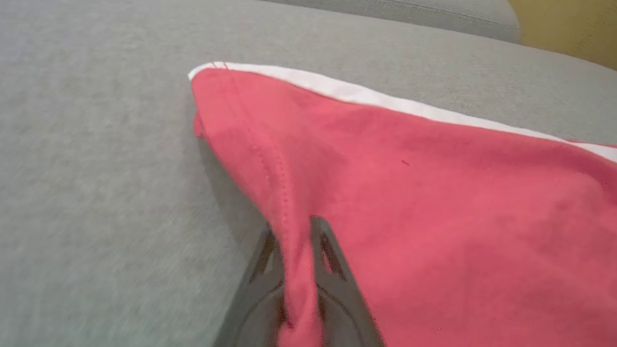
1. Quick one: depth of the point at (150, 182)? Answer in cm.
13.4 centimetres
2. Roughly how far is the point at (327, 91) from the point at (171, 307) in the actual scene? Answer in cm.
12.2 centimetres
3. Can you tell how far the point at (30, 337) is from the camera? Answer in cm.
9.2 centimetres
4. Camera-wise, the point at (81, 49) or the point at (121, 149), which is closer?
The point at (121, 149)
5. From this vantage point, how far off is the point at (171, 307)? Answer in cm.
10.8 centimetres
6. Relative to the camera, is the point at (38, 187) nearer than the point at (327, 91)? (yes/no)
Yes
7. Find the distance between the point at (38, 187) and the point at (81, 49). Answer in cm.
8.8 centimetres
